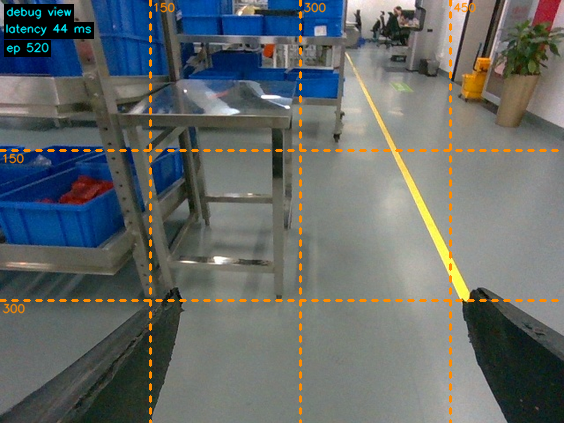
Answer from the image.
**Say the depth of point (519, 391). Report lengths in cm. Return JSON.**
{"answer_cm": 8.0}

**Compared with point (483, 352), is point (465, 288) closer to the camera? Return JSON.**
{"answer": false}

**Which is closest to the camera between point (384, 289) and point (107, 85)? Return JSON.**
{"answer": "point (107, 85)"}

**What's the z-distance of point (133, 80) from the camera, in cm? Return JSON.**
{"answer_cm": 133.4}

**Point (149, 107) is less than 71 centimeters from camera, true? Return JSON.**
{"answer": false}

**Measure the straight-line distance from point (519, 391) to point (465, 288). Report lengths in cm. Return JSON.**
{"answer_cm": 171.1}

